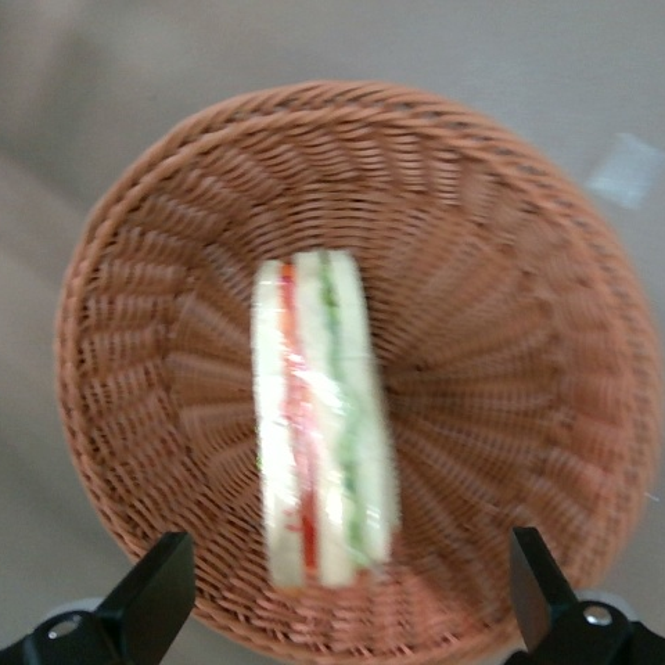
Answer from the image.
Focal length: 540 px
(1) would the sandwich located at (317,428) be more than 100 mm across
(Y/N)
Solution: N.
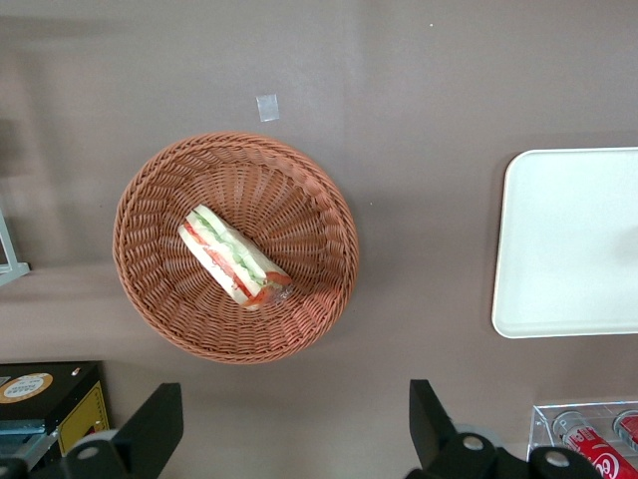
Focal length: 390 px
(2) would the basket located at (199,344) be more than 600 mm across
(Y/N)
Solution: N.
